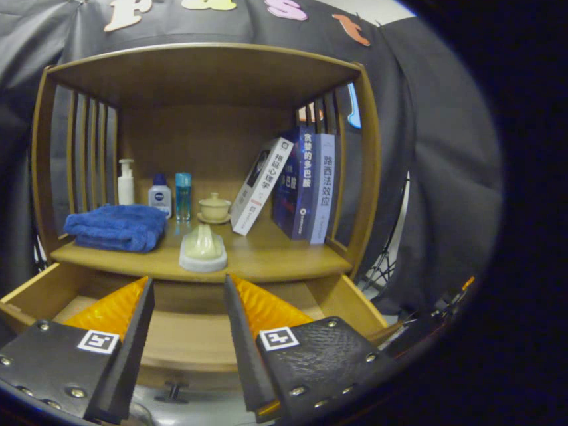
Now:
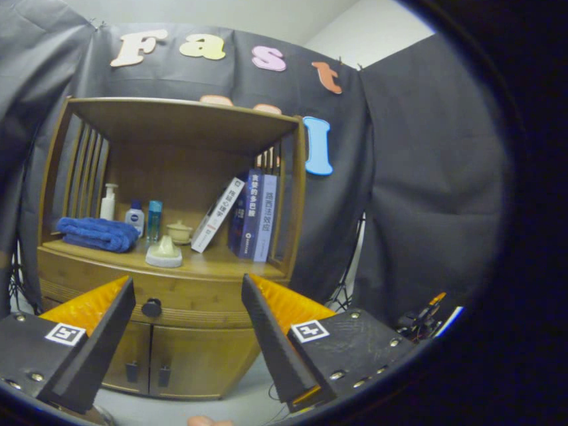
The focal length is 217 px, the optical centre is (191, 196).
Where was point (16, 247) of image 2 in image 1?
[37, 242]
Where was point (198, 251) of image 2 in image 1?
[242, 234]
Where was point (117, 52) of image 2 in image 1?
[110, 17]
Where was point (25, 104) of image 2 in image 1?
[12, 90]
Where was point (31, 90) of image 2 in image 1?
[16, 74]
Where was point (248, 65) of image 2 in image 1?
[265, 14]
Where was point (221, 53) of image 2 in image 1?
[231, 4]
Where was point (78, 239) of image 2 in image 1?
[92, 241]
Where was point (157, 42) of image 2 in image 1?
[154, 1]
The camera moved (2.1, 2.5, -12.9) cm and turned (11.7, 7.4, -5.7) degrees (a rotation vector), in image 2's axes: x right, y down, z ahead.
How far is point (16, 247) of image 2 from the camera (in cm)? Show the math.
Same point in image 1: (37, 242)
Lens distortion: too large to triangulate
Estimated depth ≈ 69.6 cm
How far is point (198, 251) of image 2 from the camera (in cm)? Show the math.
Same point in image 1: (242, 234)
Lens distortion: too large to triangulate
Estimated depth ≈ 56.8 cm
